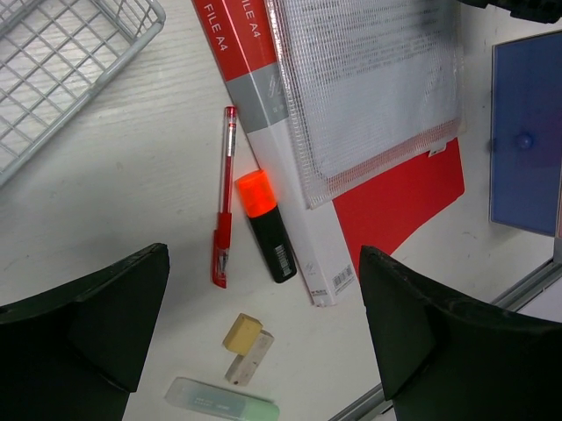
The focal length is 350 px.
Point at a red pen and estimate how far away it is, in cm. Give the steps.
Location: (226, 189)
Opposite edges: (217, 286), (233, 106)
Apparent size = sqrt((233 - 217)^2 + (286 - 106)^2) = 181 px
True size: about 14.7 cm
Depth = focal length * true size / apparent size = 350 * 14.7 / 181 = 28.4 cm
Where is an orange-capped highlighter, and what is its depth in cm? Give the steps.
Location: (266, 228)
Opposite edges: (253, 231), (282, 222)
Apparent size = sqrt((282 - 253)^2 + (231 - 222)^2) = 30 px
True size: about 2.7 cm
Depth = focal length * true size / apparent size = 350 * 2.7 / 30 = 31.5 cm
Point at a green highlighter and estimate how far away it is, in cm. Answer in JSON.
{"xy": [224, 399], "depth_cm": 31.3}
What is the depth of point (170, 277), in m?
0.276
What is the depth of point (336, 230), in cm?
32.2
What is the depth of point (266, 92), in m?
0.261
